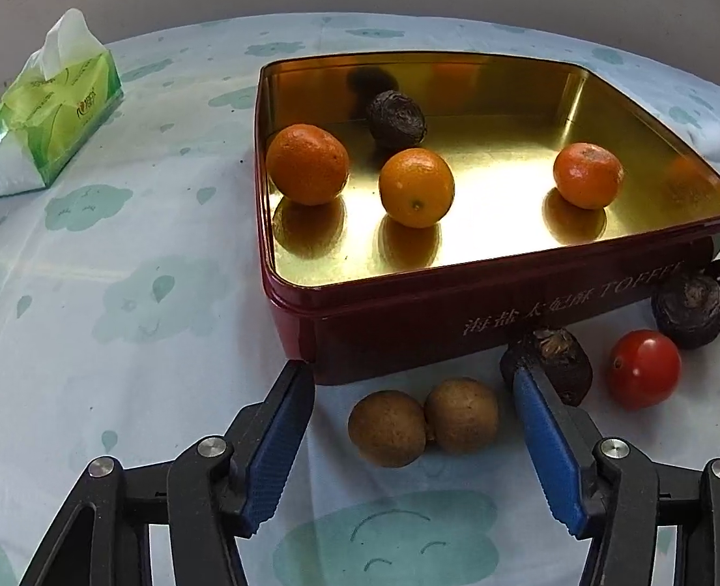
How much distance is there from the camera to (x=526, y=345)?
130mm

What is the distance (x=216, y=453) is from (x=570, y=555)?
0.367ft

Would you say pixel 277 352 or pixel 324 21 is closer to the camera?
pixel 277 352

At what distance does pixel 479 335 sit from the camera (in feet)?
0.45

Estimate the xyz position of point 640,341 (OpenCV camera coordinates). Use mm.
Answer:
(101, 20, 120)

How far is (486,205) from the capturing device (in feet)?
0.66

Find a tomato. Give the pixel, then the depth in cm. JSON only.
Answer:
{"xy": [645, 368], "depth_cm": 11.5}

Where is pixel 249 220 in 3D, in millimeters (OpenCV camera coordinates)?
(-56, -35, 193)

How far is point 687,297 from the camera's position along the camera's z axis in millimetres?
136

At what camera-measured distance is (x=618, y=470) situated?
6.3 centimetres

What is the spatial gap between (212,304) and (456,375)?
10.2 centimetres

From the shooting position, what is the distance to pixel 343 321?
11.3 cm

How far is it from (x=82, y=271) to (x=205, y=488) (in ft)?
0.53

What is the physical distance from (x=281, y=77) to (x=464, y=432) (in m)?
0.21

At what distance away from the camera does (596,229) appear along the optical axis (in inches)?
7.61

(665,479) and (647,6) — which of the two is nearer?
(665,479)

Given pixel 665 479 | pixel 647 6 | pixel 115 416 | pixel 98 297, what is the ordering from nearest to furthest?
pixel 665 479
pixel 115 416
pixel 98 297
pixel 647 6

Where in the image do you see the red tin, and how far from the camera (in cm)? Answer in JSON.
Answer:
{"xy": [475, 316], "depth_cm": 12.7}

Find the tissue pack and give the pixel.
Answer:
[45,122]

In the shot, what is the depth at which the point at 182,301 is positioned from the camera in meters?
0.16
